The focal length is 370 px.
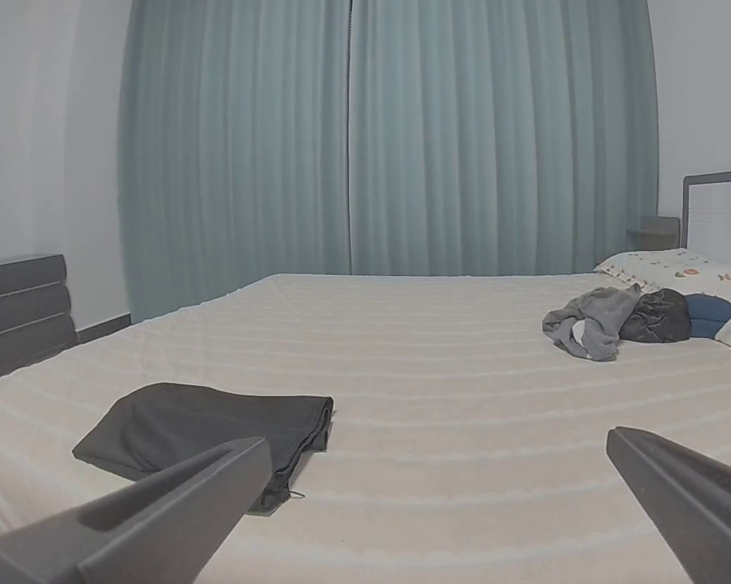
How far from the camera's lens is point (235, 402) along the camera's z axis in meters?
0.553

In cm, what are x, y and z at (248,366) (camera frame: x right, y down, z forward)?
(-23.4, 14.8, 73.6)

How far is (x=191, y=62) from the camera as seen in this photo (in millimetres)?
1994

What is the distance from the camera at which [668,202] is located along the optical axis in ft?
4.841

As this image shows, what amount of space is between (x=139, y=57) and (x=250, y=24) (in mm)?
881

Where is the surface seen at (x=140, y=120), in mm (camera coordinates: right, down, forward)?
(-1526, -1080, 2152)

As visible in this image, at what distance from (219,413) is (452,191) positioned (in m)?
1.612

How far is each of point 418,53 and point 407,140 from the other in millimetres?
477

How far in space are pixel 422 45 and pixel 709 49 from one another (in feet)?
4.609

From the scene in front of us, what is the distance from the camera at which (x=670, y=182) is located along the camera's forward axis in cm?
144.3

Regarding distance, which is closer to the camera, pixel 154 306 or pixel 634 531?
pixel 634 531

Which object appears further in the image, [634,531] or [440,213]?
[440,213]

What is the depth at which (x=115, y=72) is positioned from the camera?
204.1 centimetres

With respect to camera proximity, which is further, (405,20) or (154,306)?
(154,306)

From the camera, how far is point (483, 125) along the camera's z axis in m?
1.711

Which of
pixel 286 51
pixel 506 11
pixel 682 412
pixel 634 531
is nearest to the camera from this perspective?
pixel 634 531

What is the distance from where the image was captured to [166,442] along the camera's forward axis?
448mm

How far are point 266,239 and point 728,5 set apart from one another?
8.332 feet

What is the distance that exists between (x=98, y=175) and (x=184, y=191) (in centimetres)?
62.5

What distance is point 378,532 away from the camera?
1.062 ft

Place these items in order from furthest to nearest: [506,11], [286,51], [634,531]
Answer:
[286,51], [506,11], [634,531]

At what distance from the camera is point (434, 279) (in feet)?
5.282

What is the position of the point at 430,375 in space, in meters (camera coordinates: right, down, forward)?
(0.114, 0.152, 0.659)
